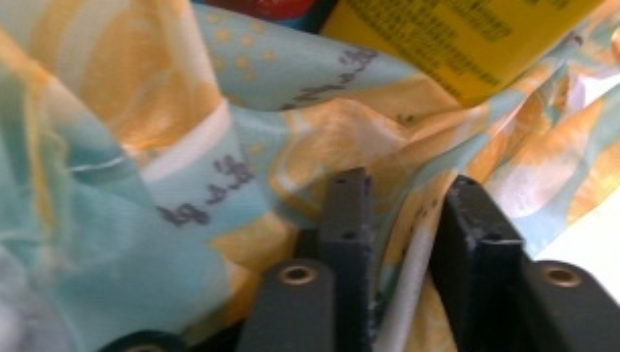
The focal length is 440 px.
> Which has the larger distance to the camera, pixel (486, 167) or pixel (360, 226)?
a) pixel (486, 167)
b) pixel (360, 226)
a
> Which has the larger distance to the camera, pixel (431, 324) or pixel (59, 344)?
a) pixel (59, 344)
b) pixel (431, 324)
b
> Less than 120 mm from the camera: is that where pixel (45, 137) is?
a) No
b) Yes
b
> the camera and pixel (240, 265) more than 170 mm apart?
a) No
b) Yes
a
